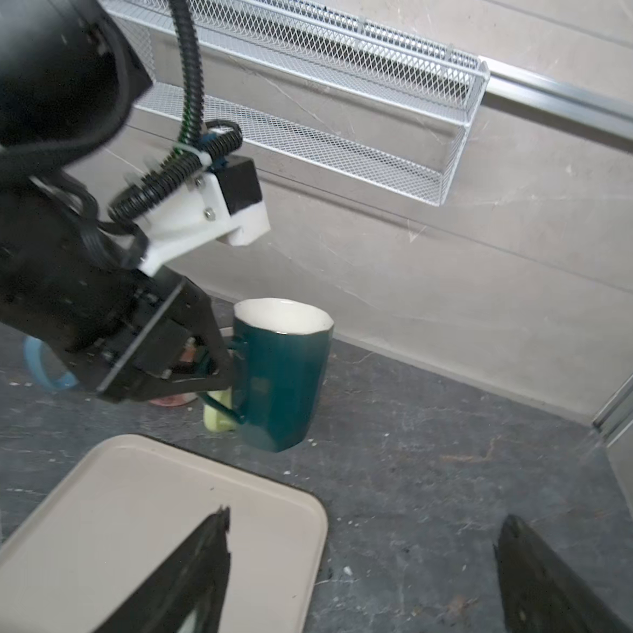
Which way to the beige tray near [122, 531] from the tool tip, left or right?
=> left
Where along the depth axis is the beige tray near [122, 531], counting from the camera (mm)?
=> 353
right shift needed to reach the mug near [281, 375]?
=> No.
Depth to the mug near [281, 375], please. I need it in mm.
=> 278
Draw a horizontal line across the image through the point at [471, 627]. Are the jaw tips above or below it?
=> Above.
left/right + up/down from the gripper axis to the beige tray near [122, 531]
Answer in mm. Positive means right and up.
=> -241, -239
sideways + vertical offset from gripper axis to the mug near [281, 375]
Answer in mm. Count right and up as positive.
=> -69, -69
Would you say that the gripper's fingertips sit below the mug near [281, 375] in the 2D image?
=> Yes.
